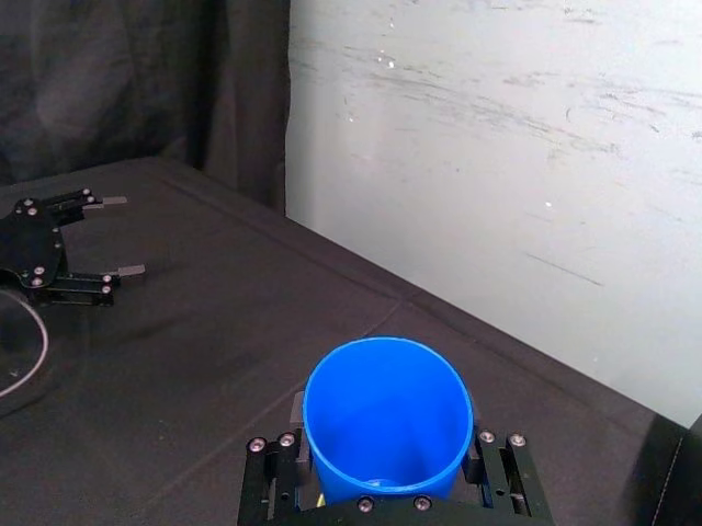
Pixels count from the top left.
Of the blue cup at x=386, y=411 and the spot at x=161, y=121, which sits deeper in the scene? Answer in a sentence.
It's the spot at x=161, y=121.

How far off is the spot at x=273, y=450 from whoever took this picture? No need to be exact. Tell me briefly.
About 15 cm.

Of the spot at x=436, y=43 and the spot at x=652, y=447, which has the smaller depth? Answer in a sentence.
I'd say the spot at x=652, y=447.

